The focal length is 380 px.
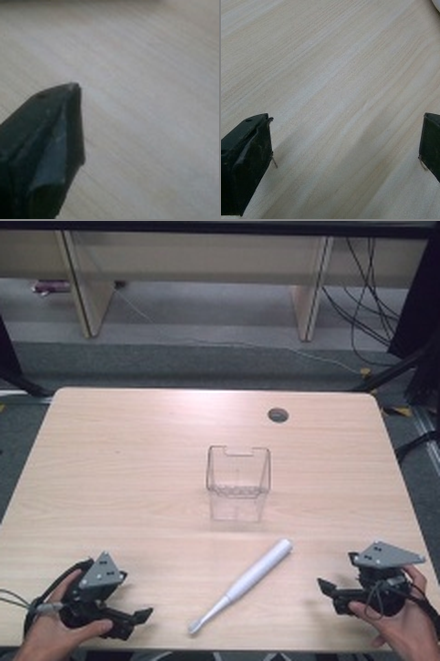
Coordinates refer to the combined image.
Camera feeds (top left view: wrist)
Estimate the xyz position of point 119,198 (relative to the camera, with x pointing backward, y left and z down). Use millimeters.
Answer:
(-140, -4, 32)

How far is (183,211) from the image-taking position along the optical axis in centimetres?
13.4

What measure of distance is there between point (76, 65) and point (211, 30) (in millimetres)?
60

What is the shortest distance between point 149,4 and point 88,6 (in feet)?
0.093

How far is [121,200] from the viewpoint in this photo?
0.140 meters

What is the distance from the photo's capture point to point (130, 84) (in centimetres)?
15.8

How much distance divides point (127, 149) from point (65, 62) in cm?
4.8

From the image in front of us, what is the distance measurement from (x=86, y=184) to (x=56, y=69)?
0.052 meters

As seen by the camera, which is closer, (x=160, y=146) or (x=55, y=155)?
(x=55, y=155)

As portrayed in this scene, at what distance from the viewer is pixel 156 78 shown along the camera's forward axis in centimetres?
15.7

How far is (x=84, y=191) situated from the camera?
5.66 inches

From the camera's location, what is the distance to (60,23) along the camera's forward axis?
0.177 metres

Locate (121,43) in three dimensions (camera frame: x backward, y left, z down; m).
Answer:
(-0.167, -0.006, -0.029)

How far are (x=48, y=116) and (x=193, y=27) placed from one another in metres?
0.103

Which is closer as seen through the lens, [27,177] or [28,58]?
[27,177]

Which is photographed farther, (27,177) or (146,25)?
(146,25)

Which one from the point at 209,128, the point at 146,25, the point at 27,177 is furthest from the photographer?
the point at 146,25

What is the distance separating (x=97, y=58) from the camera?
166mm

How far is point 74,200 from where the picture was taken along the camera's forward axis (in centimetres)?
14.3

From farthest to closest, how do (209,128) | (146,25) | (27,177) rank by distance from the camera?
(146,25) > (209,128) > (27,177)

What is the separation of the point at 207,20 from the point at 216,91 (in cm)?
3.6

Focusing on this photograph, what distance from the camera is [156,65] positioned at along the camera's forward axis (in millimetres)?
159

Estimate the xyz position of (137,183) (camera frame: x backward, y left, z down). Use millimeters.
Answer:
(-141, -11, 27)
